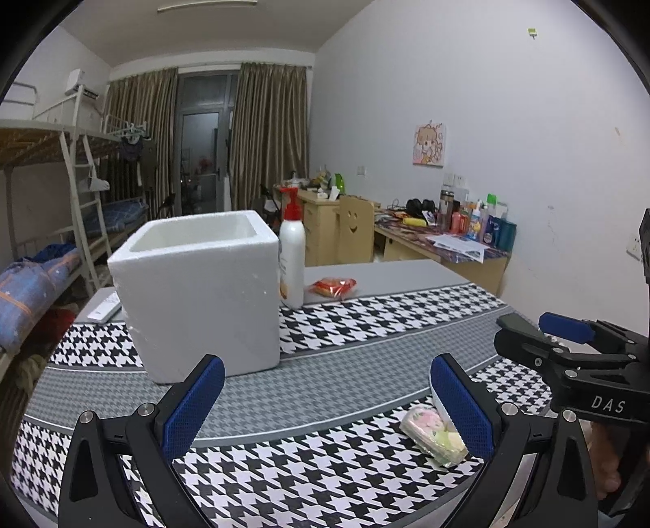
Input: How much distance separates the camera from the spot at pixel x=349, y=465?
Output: approximately 182 millimeters
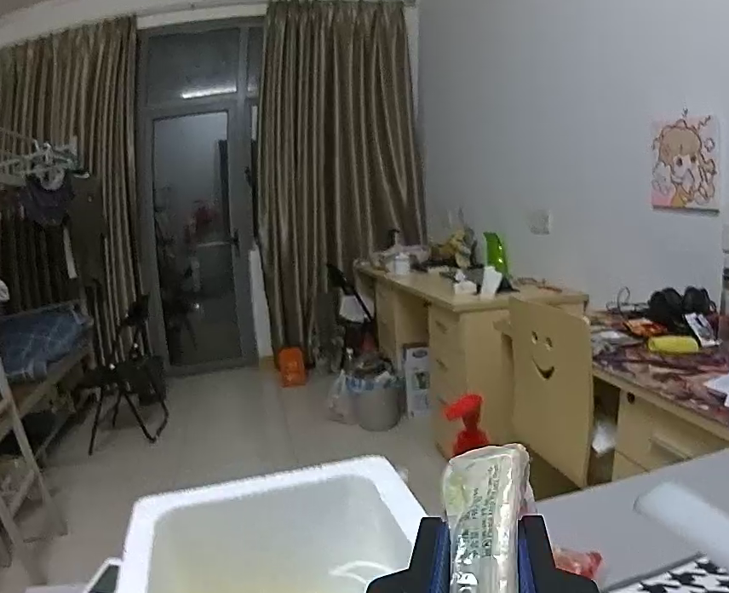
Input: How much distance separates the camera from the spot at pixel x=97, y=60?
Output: approximately 3231 millimeters
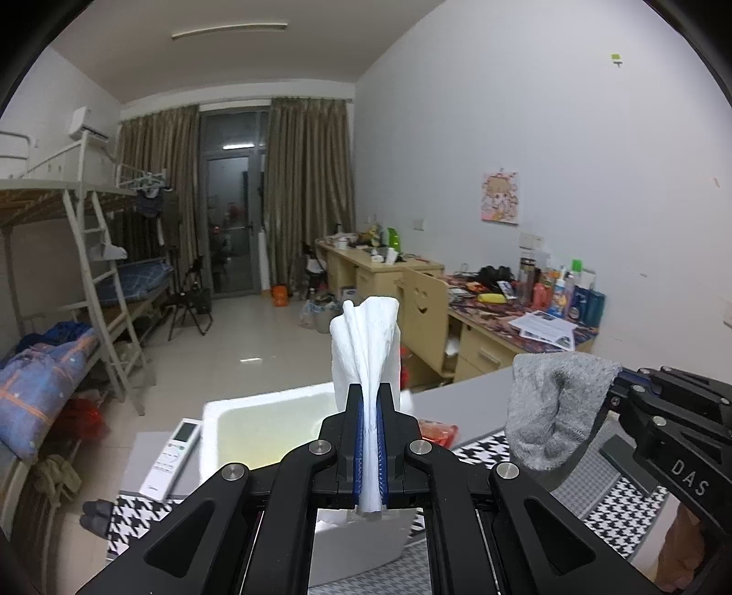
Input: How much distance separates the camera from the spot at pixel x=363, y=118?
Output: approximately 2931 millimeters
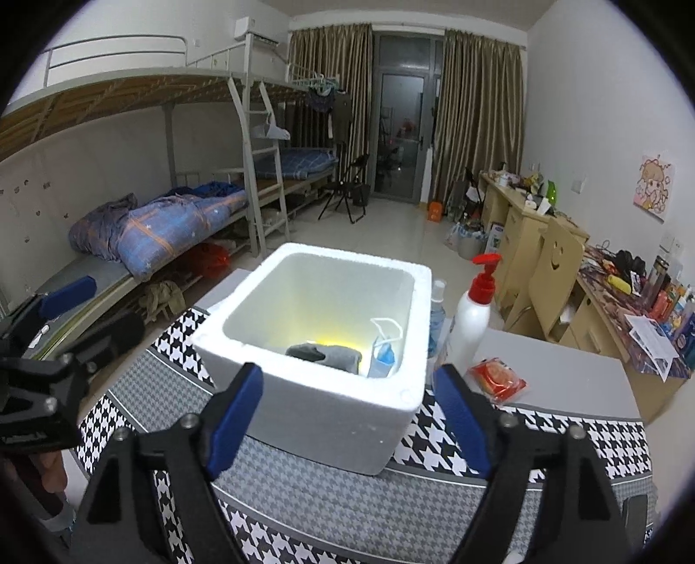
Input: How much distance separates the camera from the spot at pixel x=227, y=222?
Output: approximately 1661 millimeters
